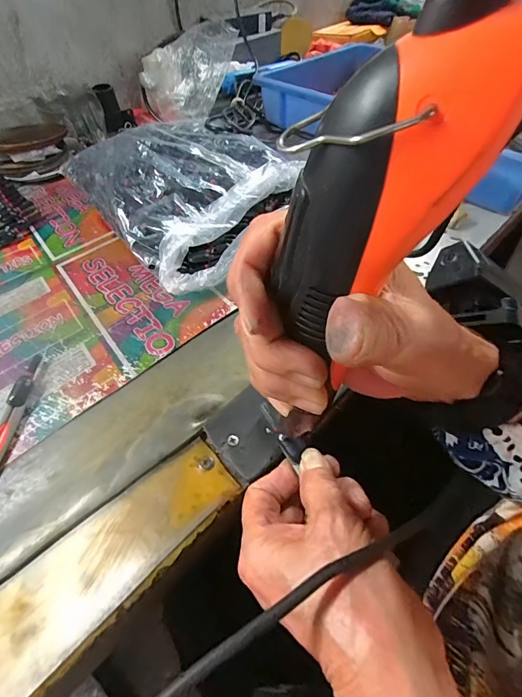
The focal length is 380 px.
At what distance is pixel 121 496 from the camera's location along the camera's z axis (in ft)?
0.85

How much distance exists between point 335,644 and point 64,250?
40.2 centimetres

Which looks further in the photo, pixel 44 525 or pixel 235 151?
pixel 235 151

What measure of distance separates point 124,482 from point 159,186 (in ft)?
0.95

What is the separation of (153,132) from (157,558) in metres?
0.44

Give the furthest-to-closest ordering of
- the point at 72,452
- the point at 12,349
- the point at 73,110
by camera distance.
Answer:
1. the point at 73,110
2. the point at 12,349
3. the point at 72,452

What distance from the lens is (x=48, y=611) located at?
232 mm

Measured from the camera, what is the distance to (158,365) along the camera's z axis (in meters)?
0.32

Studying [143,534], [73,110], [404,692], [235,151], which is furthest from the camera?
[73,110]

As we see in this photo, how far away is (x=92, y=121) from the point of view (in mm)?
538

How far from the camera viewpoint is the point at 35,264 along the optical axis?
38.8cm

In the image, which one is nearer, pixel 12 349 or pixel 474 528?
pixel 12 349

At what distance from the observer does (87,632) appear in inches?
8.88

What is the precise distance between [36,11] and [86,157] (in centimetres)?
26.8

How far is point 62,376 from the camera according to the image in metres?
0.31

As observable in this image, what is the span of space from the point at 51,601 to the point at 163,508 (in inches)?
2.70

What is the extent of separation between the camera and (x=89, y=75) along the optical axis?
53.4cm

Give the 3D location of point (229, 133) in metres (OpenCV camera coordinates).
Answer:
(-0.044, -0.295, 0.463)

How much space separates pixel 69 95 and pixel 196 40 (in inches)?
8.78

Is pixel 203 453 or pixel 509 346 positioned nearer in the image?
pixel 509 346

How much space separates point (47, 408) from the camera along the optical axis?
0.30 meters

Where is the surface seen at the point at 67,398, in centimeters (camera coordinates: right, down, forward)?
(-15.0, 3.3, 30.0)

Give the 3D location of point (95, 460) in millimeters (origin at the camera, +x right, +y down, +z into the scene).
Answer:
(-113, 69, 273)
